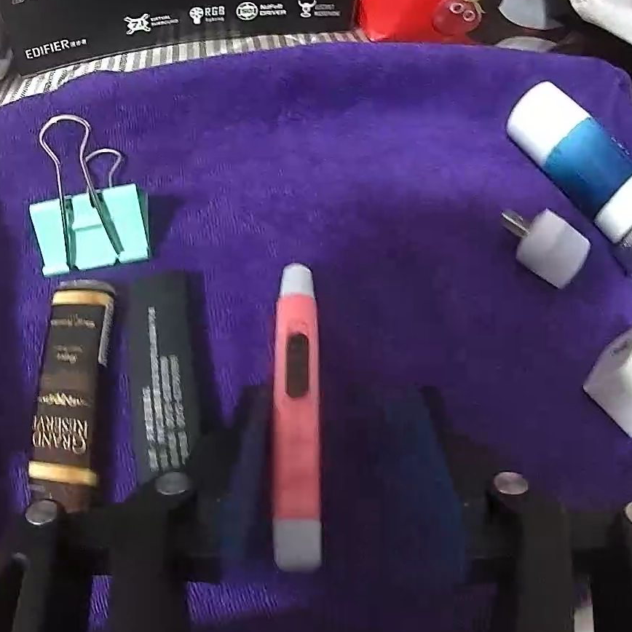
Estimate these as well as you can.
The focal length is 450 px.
<question>In the actual world, the purple towel at (349, 159) is how far from the red utility knife at (295, 406), in cm?</question>
<answer>Around 10.7 centimetres.</answer>
<question>Which sits in front relative to the camera, the purple towel or the red utility knife?</question>
<answer>The red utility knife.</answer>
<question>Edge to edge, how wide is the red utility knife, in cm?</question>
<answer>Around 1.2 centimetres.</answer>
